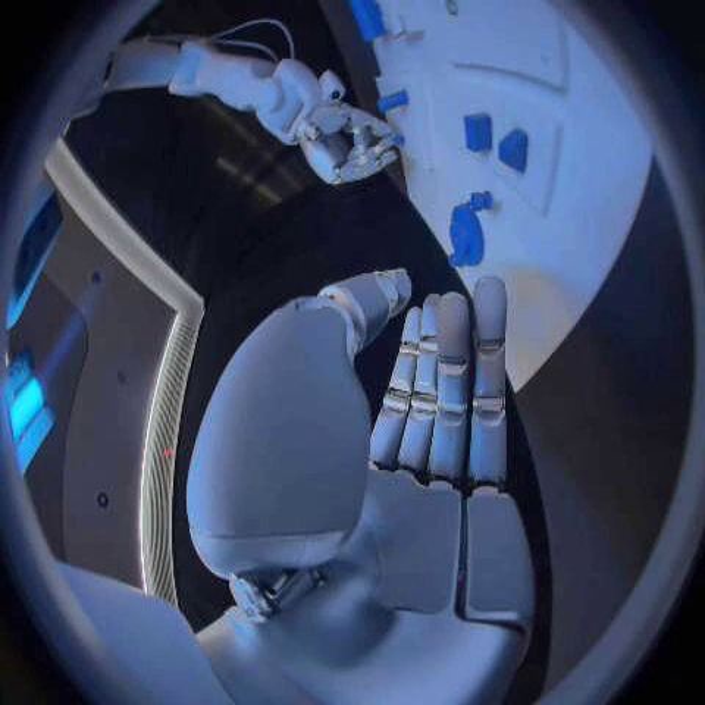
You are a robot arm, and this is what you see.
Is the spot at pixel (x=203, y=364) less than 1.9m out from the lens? yes
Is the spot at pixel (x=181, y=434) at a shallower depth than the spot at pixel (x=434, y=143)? no
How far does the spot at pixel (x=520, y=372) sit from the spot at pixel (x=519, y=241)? 0.123m
